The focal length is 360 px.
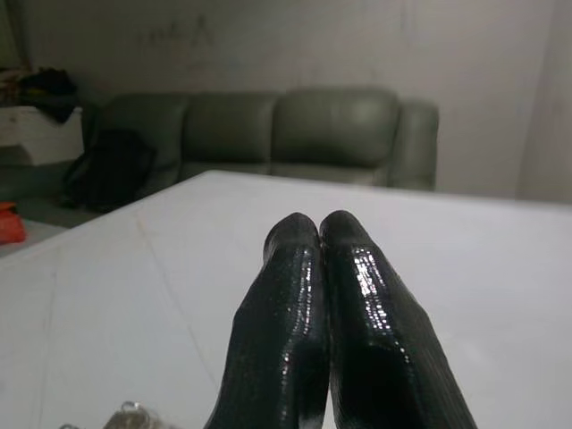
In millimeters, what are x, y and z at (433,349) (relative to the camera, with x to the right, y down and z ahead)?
(25, 24, 62)

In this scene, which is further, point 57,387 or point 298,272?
point 57,387

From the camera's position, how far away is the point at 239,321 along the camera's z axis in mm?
65

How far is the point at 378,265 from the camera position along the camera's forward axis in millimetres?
70

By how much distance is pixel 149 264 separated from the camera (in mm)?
431

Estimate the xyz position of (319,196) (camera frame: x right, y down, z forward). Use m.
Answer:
(0.073, -0.024, 0.788)

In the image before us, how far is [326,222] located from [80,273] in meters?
0.400

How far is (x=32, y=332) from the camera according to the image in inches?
12.26

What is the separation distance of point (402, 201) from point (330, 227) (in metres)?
0.752

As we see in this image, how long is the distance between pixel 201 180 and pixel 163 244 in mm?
391

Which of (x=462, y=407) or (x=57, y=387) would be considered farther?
(x=57, y=387)

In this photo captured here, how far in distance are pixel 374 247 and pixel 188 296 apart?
1.062ft

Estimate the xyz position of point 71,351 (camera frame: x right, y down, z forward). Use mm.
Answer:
(-171, 116, 289)

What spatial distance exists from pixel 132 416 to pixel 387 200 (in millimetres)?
671

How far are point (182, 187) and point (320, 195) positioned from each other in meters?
0.308

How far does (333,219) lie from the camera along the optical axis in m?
0.095

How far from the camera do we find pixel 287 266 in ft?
0.228

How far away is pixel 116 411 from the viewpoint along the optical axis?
22.9cm

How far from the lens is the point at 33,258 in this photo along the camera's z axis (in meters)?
0.440

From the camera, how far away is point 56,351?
28.9 cm
